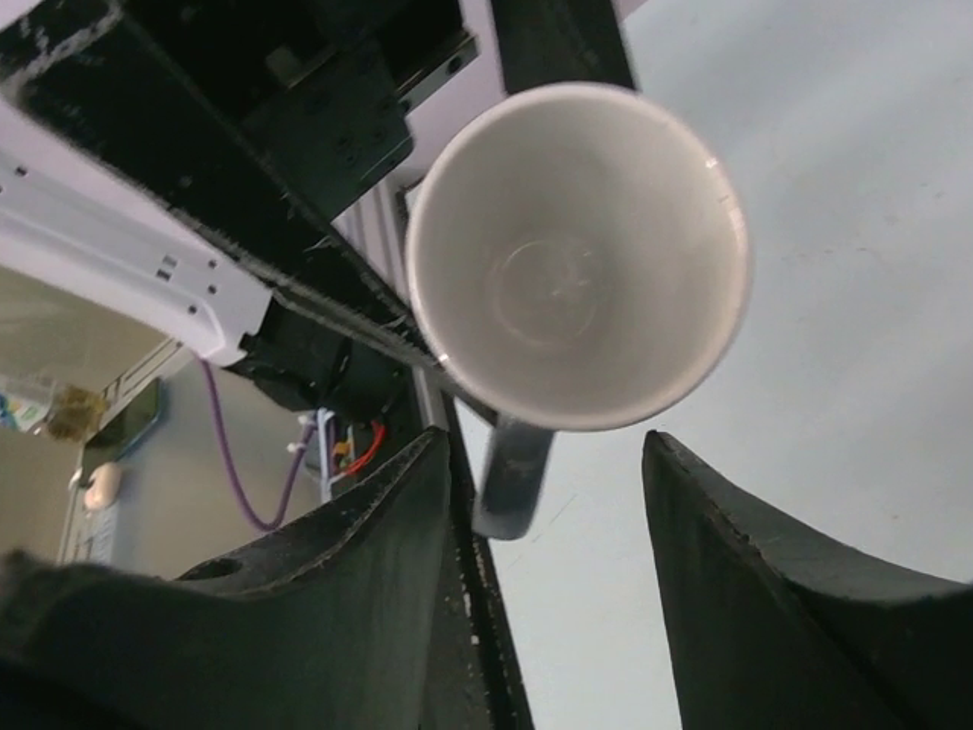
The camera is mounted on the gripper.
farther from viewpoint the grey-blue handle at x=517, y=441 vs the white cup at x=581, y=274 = The white cup
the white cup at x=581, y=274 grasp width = 6.7 centimetres
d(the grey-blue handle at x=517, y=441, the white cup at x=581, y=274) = 4.9 centimetres
